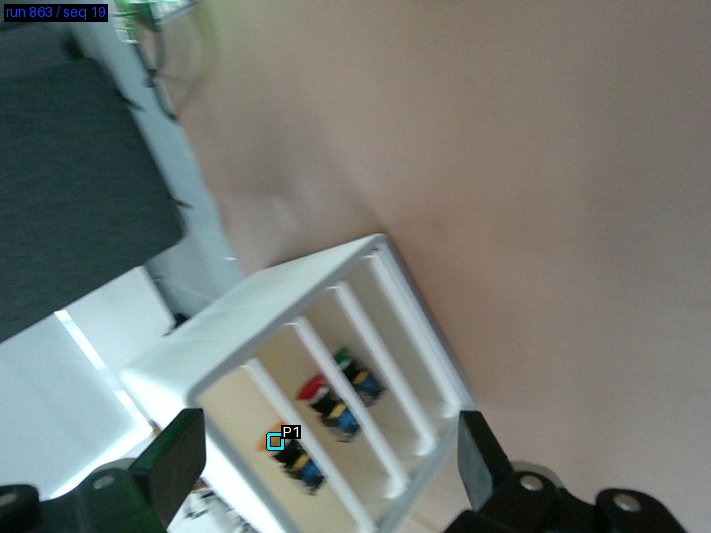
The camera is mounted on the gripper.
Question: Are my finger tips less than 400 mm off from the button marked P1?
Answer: yes

